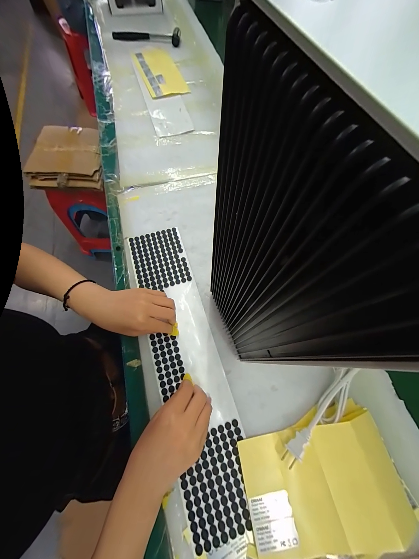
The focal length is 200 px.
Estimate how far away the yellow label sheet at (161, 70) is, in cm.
66.5
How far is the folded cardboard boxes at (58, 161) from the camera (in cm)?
81.6
